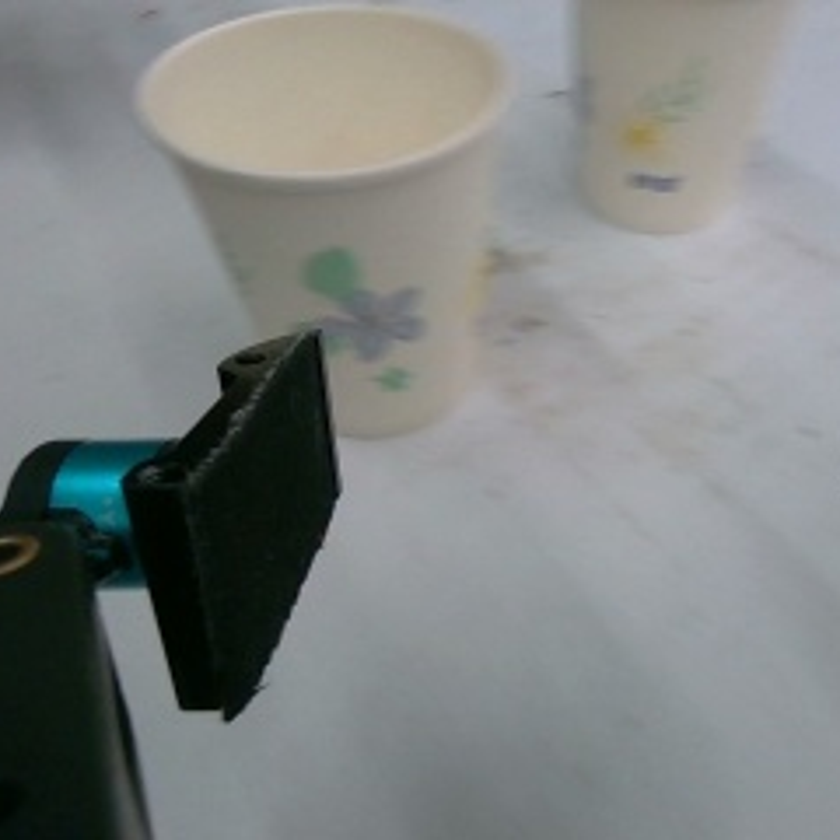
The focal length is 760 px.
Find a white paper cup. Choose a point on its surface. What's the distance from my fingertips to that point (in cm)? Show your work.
Where the fingertips would meet: pixel (595, 463), depth ≈ 11.2 cm
White paper cup: pixel (673, 54), depth ≈ 20.2 cm
Ahead = object depth - fingertip depth = 20.2 - 11.2 = 9.0 cm
Right of the fingertips ≈ 2.8 cm
Down from the fingertips ≈ -10.4 cm
Straight-line distance = √(ahead² + right² + down²) = √(9.0² + 2.8² + (-10.4)²) = 14.0 cm
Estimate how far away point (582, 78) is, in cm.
23.0
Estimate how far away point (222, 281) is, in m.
0.232
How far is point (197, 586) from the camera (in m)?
0.070
